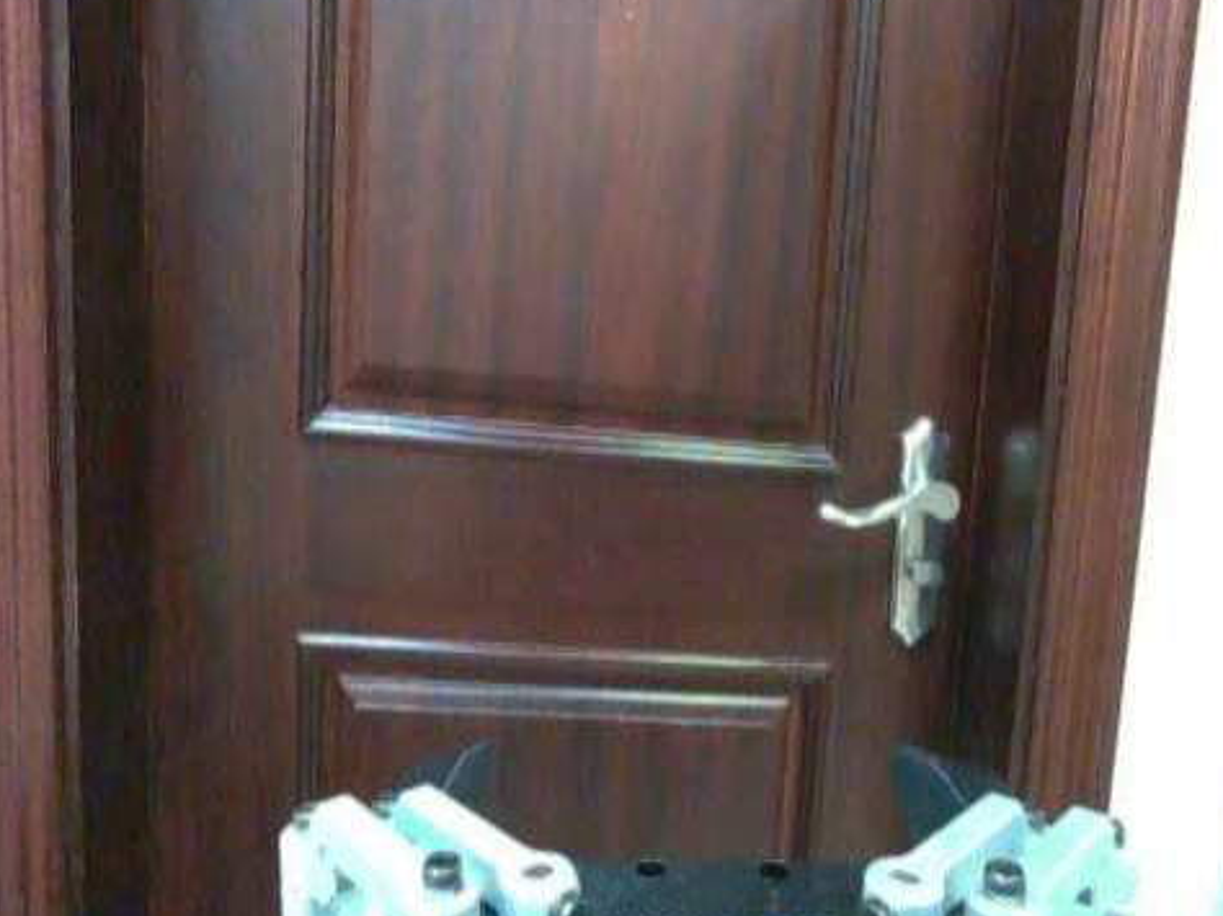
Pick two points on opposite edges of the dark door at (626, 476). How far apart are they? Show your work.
True size ≈ 66.1 cm
Opposite edges: (150, 476), (966, 476)
Size in the image = 966 - 150 = 816 px
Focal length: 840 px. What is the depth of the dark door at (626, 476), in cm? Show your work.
Distance from the camera = focal length × true size / size in the image = 840 × 66.1 / 816 = 68.0 cm
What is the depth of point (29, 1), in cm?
51.6
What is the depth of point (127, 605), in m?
0.624
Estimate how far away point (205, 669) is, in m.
0.668
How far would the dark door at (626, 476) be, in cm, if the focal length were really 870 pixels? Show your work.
Distance from the camera = focal length × true size / size in the image = 870 × 66.1 / 816 = 70.5 cm
